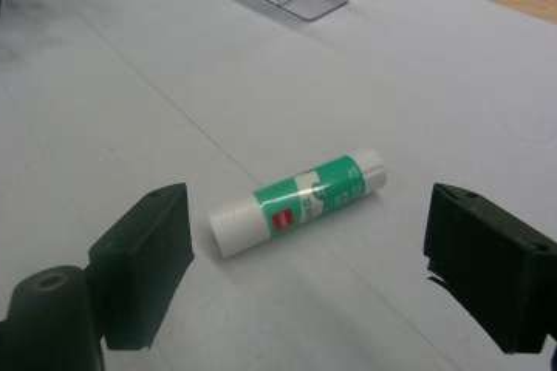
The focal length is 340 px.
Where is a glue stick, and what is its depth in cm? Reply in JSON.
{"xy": [265, 212], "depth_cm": 16.8}
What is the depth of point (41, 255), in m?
0.18
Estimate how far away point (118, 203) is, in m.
0.20
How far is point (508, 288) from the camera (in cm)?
7.0
